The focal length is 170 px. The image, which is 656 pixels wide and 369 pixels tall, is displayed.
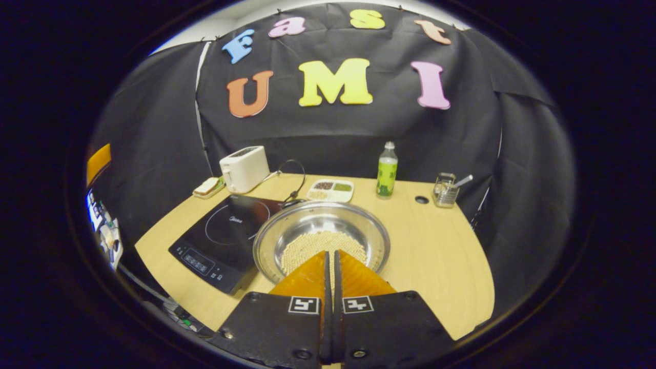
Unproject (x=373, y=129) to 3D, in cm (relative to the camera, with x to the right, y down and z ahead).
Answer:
(21.2, -32.0, 71.3)

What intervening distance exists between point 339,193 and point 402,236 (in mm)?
277

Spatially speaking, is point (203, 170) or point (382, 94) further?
point (203, 170)

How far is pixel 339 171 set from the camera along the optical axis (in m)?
0.857

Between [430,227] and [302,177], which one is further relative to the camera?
[302,177]

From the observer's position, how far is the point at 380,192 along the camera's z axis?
1.792ft

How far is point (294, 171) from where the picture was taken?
88.6cm

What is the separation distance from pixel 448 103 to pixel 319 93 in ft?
2.108

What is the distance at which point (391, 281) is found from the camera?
0.269 meters

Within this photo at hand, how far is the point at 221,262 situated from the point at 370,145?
0.777 meters

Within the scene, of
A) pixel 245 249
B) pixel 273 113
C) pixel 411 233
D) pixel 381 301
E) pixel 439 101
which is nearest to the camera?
pixel 381 301

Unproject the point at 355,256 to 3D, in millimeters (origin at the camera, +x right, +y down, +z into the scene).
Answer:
(61, 173, 339)

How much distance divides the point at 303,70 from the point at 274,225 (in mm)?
829

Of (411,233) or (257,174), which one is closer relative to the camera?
(411,233)

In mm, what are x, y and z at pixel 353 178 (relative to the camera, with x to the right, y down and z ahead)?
(108, -51, 710)

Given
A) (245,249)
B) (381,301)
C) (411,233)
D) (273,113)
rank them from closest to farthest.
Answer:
(381,301) < (245,249) < (411,233) < (273,113)

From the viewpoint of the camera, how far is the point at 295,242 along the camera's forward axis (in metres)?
0.385

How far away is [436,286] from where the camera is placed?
0.225 m

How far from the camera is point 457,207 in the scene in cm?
45.6

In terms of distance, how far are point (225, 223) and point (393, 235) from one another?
457 millimetres

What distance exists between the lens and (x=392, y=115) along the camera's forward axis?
2.147 feet

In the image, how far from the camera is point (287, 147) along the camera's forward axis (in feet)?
2.746

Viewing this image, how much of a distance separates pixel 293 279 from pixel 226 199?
1.687 ft
